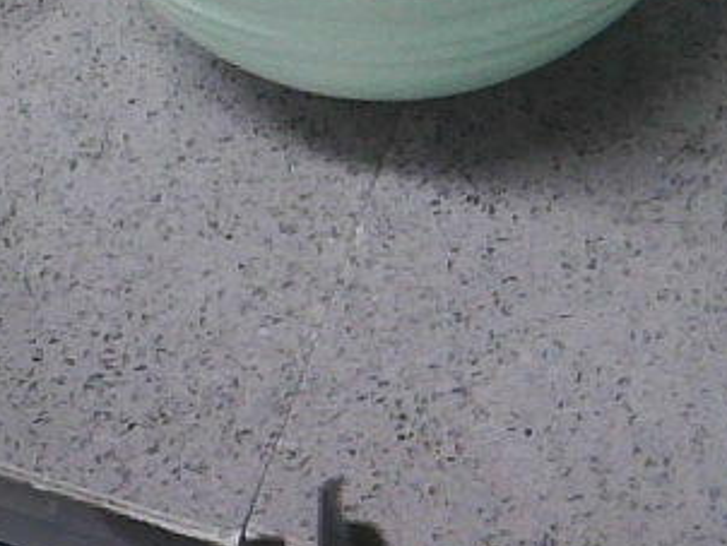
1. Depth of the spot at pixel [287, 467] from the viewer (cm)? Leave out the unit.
30.1
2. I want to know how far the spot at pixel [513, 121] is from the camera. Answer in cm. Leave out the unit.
35.0
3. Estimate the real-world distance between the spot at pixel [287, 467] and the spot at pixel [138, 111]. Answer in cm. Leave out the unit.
12.5
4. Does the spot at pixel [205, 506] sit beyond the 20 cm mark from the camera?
Yes
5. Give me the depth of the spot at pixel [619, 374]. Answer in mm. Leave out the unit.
310
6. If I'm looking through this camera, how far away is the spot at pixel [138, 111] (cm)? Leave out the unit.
36.0
